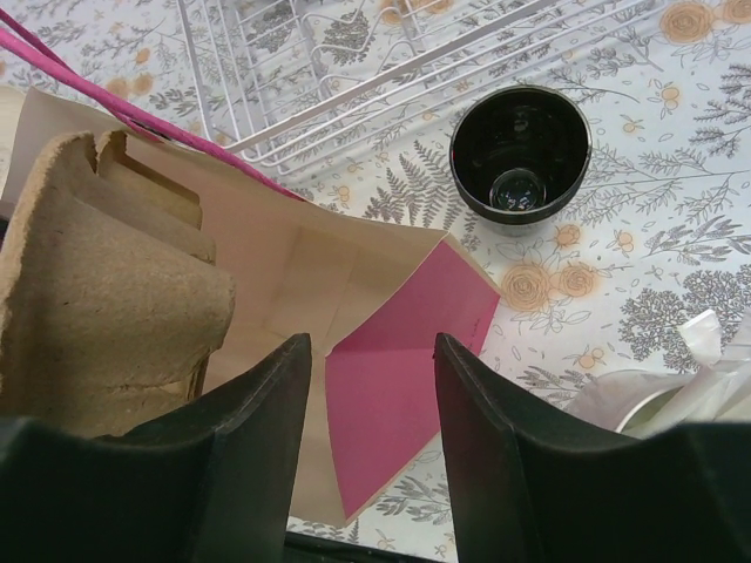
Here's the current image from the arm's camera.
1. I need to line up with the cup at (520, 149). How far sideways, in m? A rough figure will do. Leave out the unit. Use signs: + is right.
0.11
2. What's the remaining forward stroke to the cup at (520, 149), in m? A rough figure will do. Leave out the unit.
0.23
